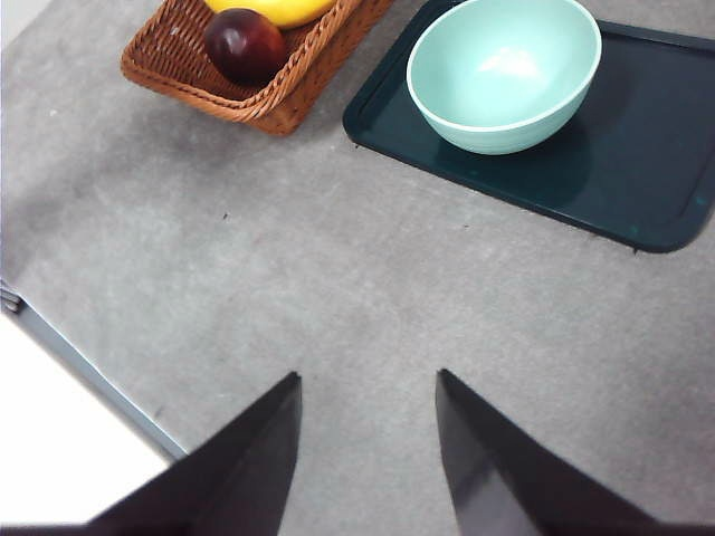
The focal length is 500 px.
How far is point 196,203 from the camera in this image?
43.2cm

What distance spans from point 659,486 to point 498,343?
0.106 m

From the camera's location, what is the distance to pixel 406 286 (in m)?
0.338

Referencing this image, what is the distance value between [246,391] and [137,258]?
0.546ft

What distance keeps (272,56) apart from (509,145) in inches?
8.85

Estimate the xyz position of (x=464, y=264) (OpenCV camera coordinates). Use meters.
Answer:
(0.065, -0.002, 0.333)

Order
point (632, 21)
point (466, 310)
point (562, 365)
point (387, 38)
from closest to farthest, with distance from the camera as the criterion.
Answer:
point (562, 365), point (466, 310), point (632, 21), point (387, 38)

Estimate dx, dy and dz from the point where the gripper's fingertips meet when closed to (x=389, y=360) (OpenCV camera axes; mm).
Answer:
(14, 30, 197)

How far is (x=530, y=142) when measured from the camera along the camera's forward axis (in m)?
0.319

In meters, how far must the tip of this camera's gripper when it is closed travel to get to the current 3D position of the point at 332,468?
0.202

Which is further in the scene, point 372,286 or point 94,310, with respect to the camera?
point 94,310

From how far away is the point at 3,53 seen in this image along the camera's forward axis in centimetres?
66.2

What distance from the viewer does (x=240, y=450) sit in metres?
0.085

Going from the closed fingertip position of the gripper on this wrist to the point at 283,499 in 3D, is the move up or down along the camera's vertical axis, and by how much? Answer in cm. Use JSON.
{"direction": "down", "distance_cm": 1.9}

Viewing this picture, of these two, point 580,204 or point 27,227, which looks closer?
point 580,204

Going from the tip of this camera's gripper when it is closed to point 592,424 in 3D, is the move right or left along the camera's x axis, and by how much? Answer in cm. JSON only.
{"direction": "right", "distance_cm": 12.0}

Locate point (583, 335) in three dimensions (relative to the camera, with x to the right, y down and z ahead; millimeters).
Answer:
(125, 40, 292)

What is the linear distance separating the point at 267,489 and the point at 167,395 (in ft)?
0.972

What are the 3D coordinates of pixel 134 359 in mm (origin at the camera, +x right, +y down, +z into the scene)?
(-174, 70, 381)

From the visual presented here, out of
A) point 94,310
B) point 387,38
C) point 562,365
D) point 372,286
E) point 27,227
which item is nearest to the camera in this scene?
point 562,365

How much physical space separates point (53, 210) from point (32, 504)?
267 mm

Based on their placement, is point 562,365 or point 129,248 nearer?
point 562,365

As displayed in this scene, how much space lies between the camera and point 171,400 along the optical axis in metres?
0.355

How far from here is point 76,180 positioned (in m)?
0.495

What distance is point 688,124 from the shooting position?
1.062 feet

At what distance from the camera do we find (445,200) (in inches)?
14.16
